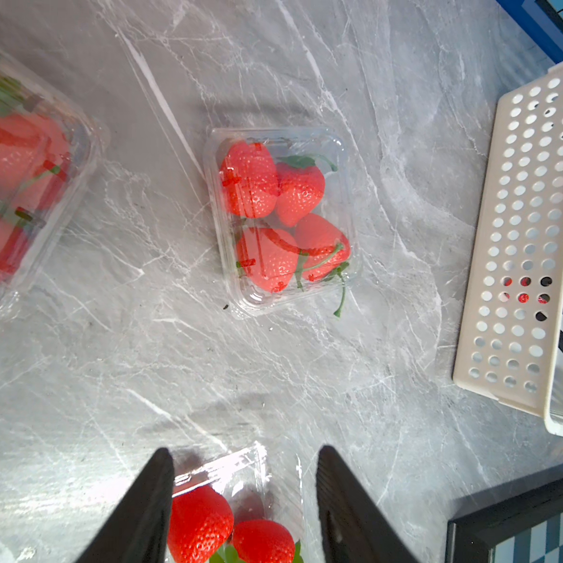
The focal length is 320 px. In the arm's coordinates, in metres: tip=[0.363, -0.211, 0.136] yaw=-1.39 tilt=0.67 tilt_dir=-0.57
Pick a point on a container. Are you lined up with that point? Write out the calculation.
Container: at (284, 226)
Going straight down, the gripper lands at: (156, 370)
Error right in the picture ~ 0.068 m
Error up in the picture ~ 0.084 m
Picture right, in the arm's axes = (cos(yaw), sin(yaw)) = (cos(-1.39), sin(-1.39)) = (0.180, -0.984)
Picture up, in the arm's axes = (-sin(yaw), cos(yaw)) = (0.984, 0.180)
Move = error right * picture right + error up * picture up = 0.068 * (0.180, -0.984) + 0.084 * (0.984, 0.180) = (0.095, -0.052) m
Target = tip + move = (0.363, -0.211) + (0.095, -0.052) = (0.458, -0.263) m
Length of the move = sqrt(0.095**2 + (-0.052)**2) = 0.108 m
Lined up (within 0.02 m)? 0.108 >= 0.02, so no
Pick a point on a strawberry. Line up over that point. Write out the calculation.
Strawberry: at (249, 168)
Going straight down, the gripper lands at: (156, 370)
Error right in the picture ~ 0.043 m
Error up in the picture ~ 0.113 m
Picture right, in the arm's axes = (cos(yaw), sin(yaw)) = (cos(-1.39), sin(-1.39)) = (0.180, -0.984)
Picture up, in the arm's axes = (-sin(yaw), cos(yaw)) = (0.984, 0.180)
Move = error right * picture right + error up * picture up = 0.043 * (0.180, -0.984) + 0.113 * (0.984, 0.180) = (0.119, -0.022) m
Target = tip + move = (0.363, -0.211) + (0.119, -0.022) = (0.482, -0.233) m
Length of the move = sqrt(0.119**2 + (-0.022)**2) = 0.121 m
Lined up already (within 0.02 m)? 0.121 >= 0.02, so no
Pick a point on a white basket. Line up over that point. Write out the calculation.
White basket: at (546, 232)
Going straight down, the gripper lands at: (156, 370)
Error right in the picture ~ 0.343 m
Error up in the picture ~ 0.095 m
Picture right, in the arm's axes = (cos(yaw), sin(yaw)) = (cos(-1.39), sin(-1.39)) = (0.180, -0.984)
Picture up, in the arm's axes = (-sin(yaw), cos(yaw)) = (0.984, 0.180)
Move = error right * picture right + error up * picture up = 0.343 * (0.180, -0.984) + 0.095 * (0.984, 0.180) = (0.155, -0.320) m
Target = tip + move = (0.363, -0.211) + (0.155, -0.320) = (0.518, -0.531) m
Length of the move = sqrt(0.155**2 + (-0.320)**2) = 0.356 m
Lined up already (within 0.02 m)? 0.356 >= 0.02, so no
